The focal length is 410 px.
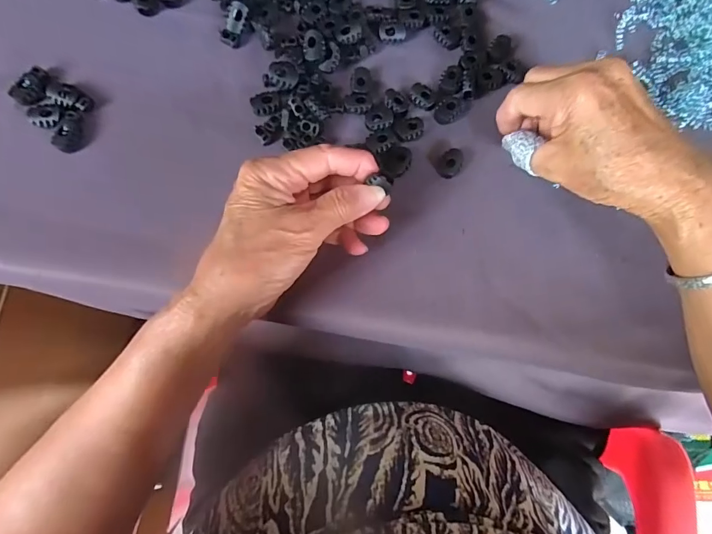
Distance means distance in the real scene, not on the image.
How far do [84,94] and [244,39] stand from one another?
0.401 feet

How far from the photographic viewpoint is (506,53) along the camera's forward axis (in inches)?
12.65

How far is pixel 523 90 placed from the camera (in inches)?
10.21

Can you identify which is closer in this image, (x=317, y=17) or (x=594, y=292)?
(x=594, y=292)

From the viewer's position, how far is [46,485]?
0.742 feet

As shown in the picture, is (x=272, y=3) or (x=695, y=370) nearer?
(x=695, y=370)

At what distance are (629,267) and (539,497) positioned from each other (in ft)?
0.588

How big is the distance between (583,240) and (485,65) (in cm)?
16.0

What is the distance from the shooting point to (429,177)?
305 mm

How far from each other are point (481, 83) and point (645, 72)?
146mm

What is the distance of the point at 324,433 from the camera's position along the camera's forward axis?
31.3 centimetres

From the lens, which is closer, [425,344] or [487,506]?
[487,506]

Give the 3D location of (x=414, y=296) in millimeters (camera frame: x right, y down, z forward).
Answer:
(45, 22, 303)

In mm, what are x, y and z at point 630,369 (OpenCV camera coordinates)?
(210, 78, 293)

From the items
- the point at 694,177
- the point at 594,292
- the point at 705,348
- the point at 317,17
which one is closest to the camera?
the point at 694,177

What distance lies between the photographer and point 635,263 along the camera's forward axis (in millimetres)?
278

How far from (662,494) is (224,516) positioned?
0.333 metres

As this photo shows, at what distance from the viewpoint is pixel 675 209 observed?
0.710ft

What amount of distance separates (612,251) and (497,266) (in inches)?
3.29

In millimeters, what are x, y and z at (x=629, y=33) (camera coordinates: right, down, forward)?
(235, -200, 329)

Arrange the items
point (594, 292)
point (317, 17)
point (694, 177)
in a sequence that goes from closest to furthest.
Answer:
1. point (694, 177)
2. point (594, 292)
3. point (317, 17)

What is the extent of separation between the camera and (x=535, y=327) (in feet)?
0.974

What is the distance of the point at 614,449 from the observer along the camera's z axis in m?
0.351
